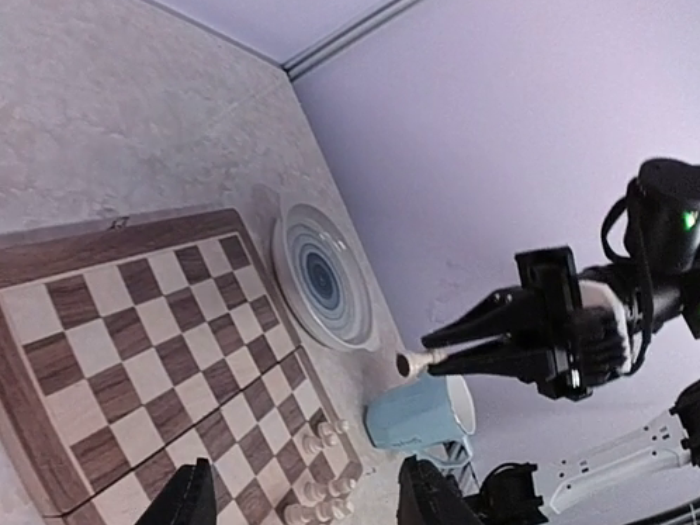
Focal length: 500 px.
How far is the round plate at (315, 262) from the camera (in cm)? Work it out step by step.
Physical span ~ 17.8 cm
Edges: (290, 208), (351, 349)
Span in pixels = sqrt((351 - 290)**2 + (349 - 208)**2) = 154 px
Distance = focal length * physical span / span in pixels = 500 * 17.8 / 154 = 57.8 cm
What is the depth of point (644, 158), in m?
0.631
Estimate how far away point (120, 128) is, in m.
0.415
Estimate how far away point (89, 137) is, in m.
0.377
